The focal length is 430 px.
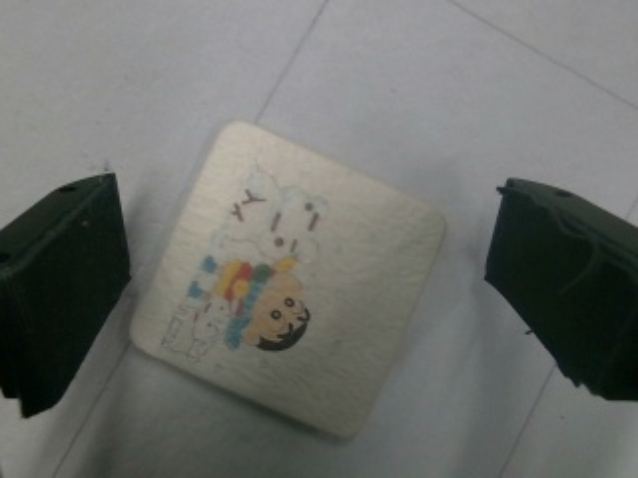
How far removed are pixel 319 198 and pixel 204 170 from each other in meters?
0.027

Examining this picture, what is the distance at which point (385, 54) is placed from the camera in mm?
107

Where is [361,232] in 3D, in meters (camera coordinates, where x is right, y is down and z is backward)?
(0.009, -0.002, -0.100)

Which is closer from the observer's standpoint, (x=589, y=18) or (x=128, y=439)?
(x=128, y=439)

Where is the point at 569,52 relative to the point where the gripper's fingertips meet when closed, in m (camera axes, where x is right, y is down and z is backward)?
(0.068, -0.042, -0.006)

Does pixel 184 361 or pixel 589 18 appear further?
pixel 589 18

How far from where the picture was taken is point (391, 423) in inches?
4.05

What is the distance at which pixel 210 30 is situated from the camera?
0.101 meters

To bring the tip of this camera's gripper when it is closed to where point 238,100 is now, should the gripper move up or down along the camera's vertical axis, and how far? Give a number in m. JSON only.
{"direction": "up", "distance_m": 0.028}

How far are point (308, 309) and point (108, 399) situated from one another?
0.049 meters

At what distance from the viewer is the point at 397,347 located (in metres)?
0.101

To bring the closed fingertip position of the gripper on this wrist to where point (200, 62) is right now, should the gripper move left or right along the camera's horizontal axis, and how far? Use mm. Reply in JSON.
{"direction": "left", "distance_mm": 23}

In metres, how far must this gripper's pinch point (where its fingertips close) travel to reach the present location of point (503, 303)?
0.053

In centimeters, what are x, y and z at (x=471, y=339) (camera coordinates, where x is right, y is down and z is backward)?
(3.6, 2.4, -10.7)

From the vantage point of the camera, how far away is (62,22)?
9.6 cm

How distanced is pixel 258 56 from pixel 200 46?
0.014 meters

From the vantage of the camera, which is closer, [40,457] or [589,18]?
[40,457]

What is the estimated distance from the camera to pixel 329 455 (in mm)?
100

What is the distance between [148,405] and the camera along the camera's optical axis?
0.095 m

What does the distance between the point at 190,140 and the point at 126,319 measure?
44 millimetres

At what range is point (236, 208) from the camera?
9.5cm

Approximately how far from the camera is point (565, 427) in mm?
109

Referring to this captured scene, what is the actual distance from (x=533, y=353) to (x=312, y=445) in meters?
0.057

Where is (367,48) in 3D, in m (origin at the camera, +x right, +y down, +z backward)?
(0.012, -0.046, -0.106)

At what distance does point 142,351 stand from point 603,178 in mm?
119
